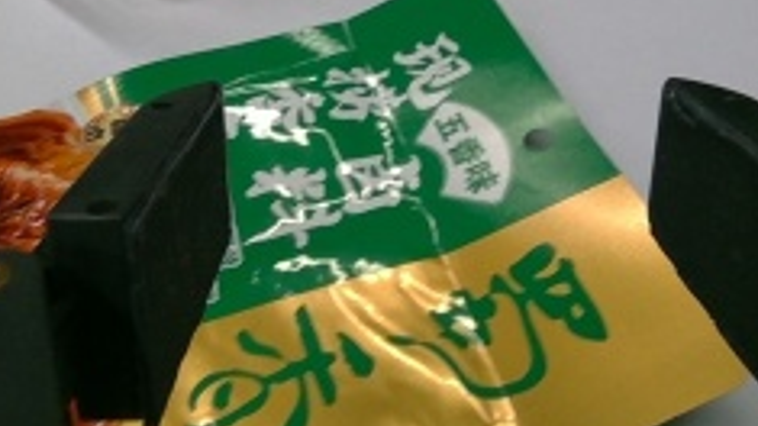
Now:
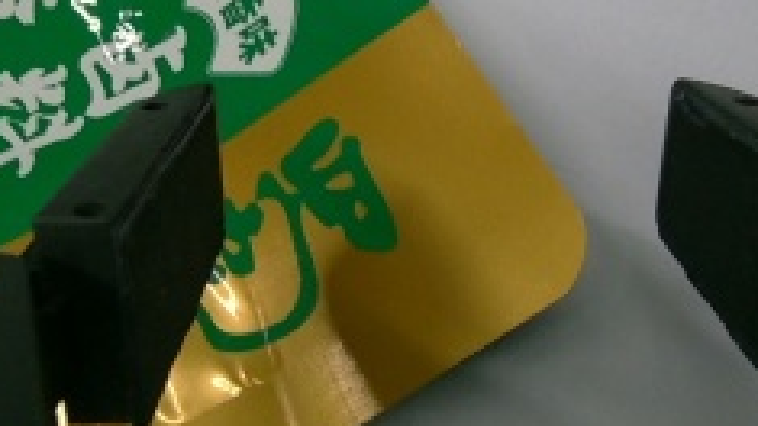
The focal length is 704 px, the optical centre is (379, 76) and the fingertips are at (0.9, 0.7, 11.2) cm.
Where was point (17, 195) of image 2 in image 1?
[296, 261]
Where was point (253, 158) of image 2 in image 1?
[485, 263]
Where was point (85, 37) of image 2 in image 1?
[339, 150]
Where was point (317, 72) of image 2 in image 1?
[534, 209]
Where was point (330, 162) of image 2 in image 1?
[551, 274]
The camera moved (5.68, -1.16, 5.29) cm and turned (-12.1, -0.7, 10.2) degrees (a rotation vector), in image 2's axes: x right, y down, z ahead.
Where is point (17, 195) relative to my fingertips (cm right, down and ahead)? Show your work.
Match in image 1: (296, 261)
Lens distortion: small
With the camera's turn undone = (296, 261) rotated by (12.1, 0.7, -10.2) degrees = (327, 119)
Parallax in x = 327 - 17 = 310 px
Pixels from centre = 327 - 379 = -52 px
Depth = (focal length * move right - pixels from centre * move ahead) / parallax = (704 * 5.68 - (-52) * 5.29) / 310 = (3998.72 - (-275.08)) / 310 = 4273.8 / 310 = 13.8 cm
Right of the camera = (x - centre x) * depth / focal length = (17 - 379) * 13.8 / 704 = -7.1 cm
Down from the camera = (y - centre y) * depth / focal length = (195 - 76) * 13.8 / 704 = 2.3 cm
Offset = (right, down, depth) - fingertips = (-7.1, 2.3, 13.8) - (0.9, 0.7, 11.2) = (-8.0, 1.6, 2.6) cm
If I closed now, would that point be between the fingertips? no
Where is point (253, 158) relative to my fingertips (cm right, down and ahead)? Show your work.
Match in image 1: (485, 263)
Lens distortion: small
With the camera's turn undone = (485, 263) rotated by (12.1, 0.7, -10.2) degrees = (508, 89)
Parallax in x = 508 - 253 = 255 px
Pixels from centre = 508 - 379 = 129 px
Depth = (focal length * move right - pixels from centre * move ahead) / parallax = (704 * 5.68 - 129 * 5.29) / 255 = (3998.72 - 682.41) / 255 = 3316.31 / 255 = 13.0 cm
Right of the camera = (x - centre x) * depth / focal length = (253 - 379) * 13.0 / 704 = -2.3 cm
Down from the camera = (y - centre y) * depth / focal length = (158 - 76) * 13.0 / 704 = 1.5 cm
Offset = (right, down, depth) - fingertips = (-2.3, 1.5, 13.0) - (0.9, 0.7, 11.2) = (-3.2, 0.8, 1.8) cm
If I closed now, would that point be between the fingertips? maybe
